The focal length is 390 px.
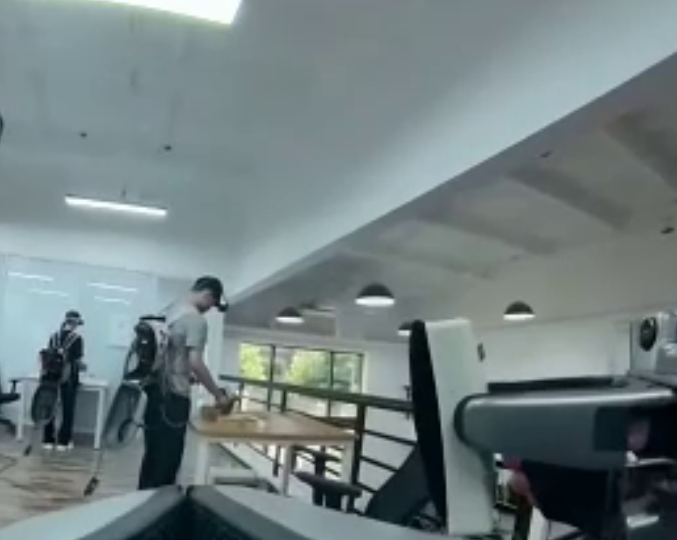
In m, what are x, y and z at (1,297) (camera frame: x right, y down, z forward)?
(-4.333, 0.315, 3.884)

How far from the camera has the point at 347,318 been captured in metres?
6.165

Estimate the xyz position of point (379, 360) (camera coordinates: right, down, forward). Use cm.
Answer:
(64.5, 135.1, 618.6)

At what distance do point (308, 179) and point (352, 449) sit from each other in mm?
2756

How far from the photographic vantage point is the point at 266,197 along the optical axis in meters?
5.347

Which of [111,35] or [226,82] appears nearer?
[111,35]

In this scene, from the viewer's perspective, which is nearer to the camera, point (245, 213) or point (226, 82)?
point (226, 82)

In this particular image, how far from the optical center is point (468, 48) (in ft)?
7.960

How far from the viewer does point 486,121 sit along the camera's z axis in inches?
87.60

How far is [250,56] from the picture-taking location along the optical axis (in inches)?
129.34

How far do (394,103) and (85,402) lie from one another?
15.140 ft

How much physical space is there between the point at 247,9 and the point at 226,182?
9.486ft

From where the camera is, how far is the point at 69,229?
461.4 cm

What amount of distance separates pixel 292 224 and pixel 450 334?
419.2 centimetres

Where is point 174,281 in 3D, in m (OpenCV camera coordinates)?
(-2.286, 0.152, 5.296)

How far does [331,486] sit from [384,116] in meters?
2.671

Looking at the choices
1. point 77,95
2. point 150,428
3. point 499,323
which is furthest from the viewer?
point 499,323

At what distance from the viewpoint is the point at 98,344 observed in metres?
4.488

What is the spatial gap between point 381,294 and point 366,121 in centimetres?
269.4

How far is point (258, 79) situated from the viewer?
11.780 ft

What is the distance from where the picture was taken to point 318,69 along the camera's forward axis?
355.1 centimetres

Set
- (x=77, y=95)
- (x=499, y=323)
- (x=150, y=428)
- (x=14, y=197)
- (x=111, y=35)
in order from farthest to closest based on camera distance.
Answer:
(x=499, y=323)
(x=14, y=197)
(x=77, y=95)
(x=111, y=35)
(x=150, y=428)
